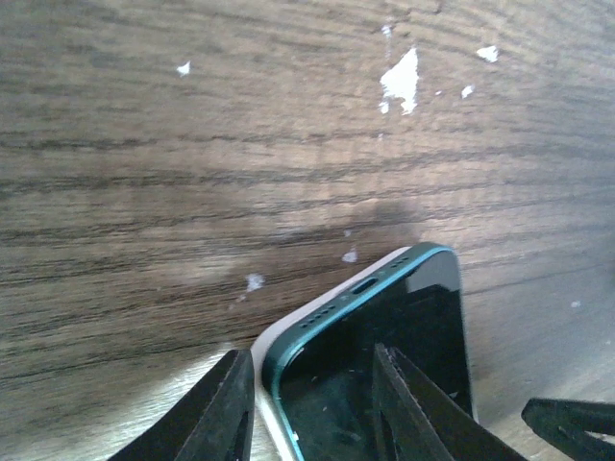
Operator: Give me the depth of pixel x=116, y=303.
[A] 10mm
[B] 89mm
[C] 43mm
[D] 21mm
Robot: B
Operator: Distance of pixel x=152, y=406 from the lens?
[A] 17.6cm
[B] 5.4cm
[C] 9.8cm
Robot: C
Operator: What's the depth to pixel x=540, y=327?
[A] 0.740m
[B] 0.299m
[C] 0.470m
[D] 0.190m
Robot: D
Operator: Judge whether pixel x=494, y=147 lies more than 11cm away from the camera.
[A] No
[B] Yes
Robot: B
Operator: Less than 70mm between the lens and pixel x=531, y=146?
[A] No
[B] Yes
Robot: A
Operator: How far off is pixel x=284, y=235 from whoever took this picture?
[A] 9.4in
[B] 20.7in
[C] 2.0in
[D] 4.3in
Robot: D
